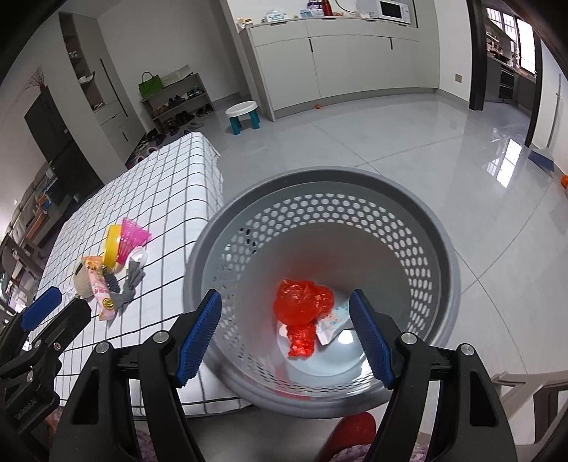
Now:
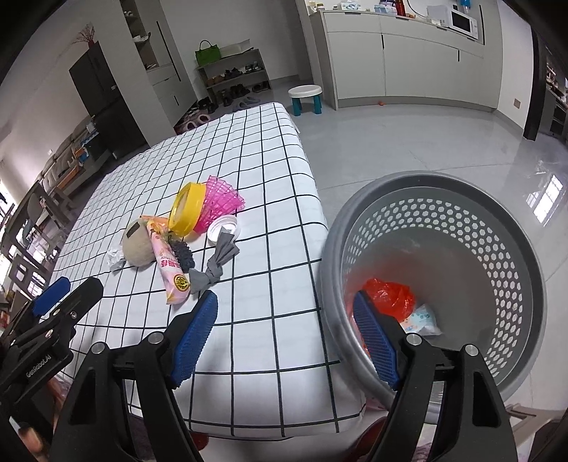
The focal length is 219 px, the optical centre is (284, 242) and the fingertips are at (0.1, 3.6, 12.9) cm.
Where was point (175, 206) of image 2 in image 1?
[105, 246]
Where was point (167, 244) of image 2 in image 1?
[100, 276]
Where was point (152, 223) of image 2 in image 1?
[88, 261]
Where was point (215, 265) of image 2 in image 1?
[128, 287]
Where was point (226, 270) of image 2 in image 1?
[137, 290]
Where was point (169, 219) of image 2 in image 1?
[103, 257]
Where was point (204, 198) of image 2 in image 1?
[120, 236]
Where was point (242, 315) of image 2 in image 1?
[145, 322]
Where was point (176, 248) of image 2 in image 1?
[107, 278]
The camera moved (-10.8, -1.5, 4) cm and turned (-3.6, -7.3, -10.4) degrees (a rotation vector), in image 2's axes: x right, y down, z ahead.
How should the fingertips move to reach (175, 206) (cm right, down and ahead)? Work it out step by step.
Same point in image 1: (105, 246)
Lens distortion: too large to triangulate
Depth by eye ≈ 27.4 cm
Right of the camera ≈ -15.2 cm
Down from the camera ≈ -5.0 cm
From the fingertips = (right, down, depth) - fingertips = (-15.2, -5.0, 27.4) - (0.1, 3.6, 12.9) = (-15.3, -8.6, 14.5) cm
Would closing now pinch that exact spot? no
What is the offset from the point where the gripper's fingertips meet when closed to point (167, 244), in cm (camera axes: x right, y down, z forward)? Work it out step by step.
Same point in image 1: (100, 276)
Lens distortion: too large to triangulate
Depth by eye ≈ 22.8 cm
Right of the camera ≈ -13.7 cm
Down from the camera ≈ 0.2 cm
From the fingertips = (right, down, depth) - fingertips = (-13.7, 0.2, 22.8) - (0.1, 3.6, 12.9) = (-13.8, -3.4, 9.9) cm
Would closing now pinch that exact spot? no
